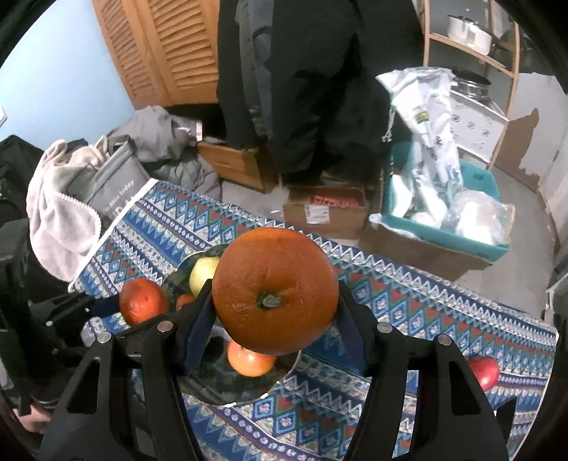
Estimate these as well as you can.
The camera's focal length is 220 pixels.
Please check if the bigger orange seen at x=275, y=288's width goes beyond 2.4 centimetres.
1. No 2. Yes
2

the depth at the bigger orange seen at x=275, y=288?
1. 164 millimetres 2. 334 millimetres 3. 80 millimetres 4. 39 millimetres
3

